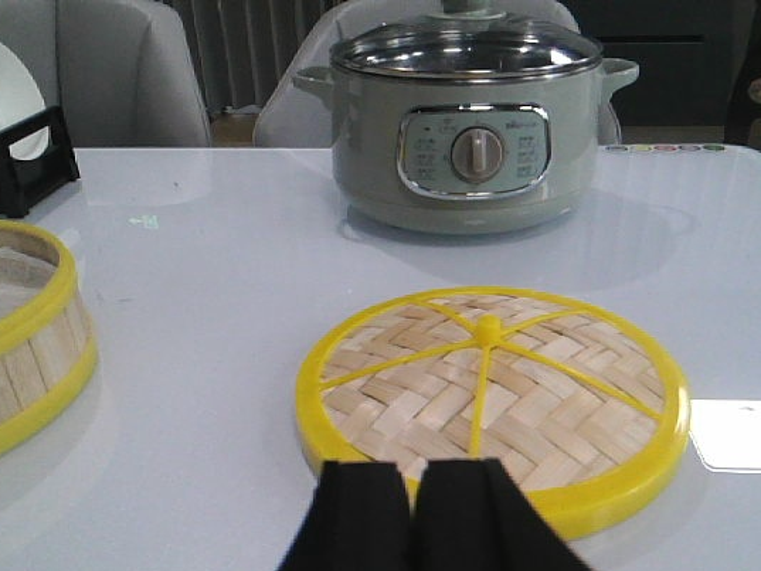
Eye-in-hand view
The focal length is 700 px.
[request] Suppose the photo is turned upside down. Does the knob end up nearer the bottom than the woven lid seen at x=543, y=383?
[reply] Yes.
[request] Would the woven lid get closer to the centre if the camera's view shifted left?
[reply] No.
